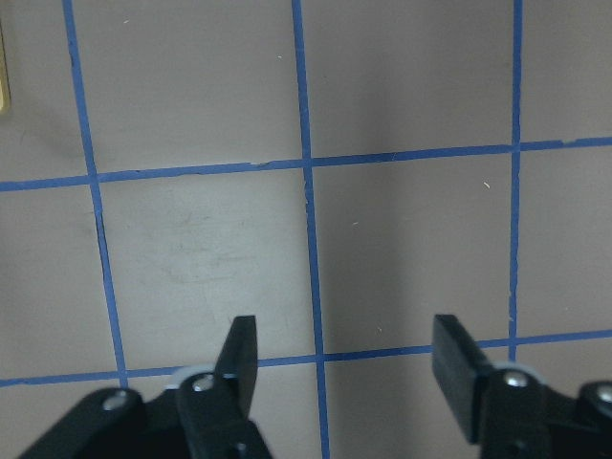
1. Tell me if point (505, 239) is beyond 0.9 m from the camera.
No.
2. How much distance separates the camera from point (402, 79)? Tell me briefly.
I'd say 0.487 m.
3. Point (366, 312): less than 0.29 m from camera?
No.
4. So which is further, point (539, 431) or point (279, 284)? Tell me briefly.
Point (279, 284) is the more distant one.
5. how far between point (366, 312) and point (570, 16)
Tell me briefly.
Roughly 0.397 m.
6. Range to point (570, 16)? Tell me briefly.
Estimated at 0.483 m.
7. If I'm looking through this camera, how far away is point (400, 18)? Tell me briefly.
Roughly 0.475 m from the viewpoint.
8. how far apart point (539, 431) and point (505, 239)
Tell me briefly.
~0.481 m
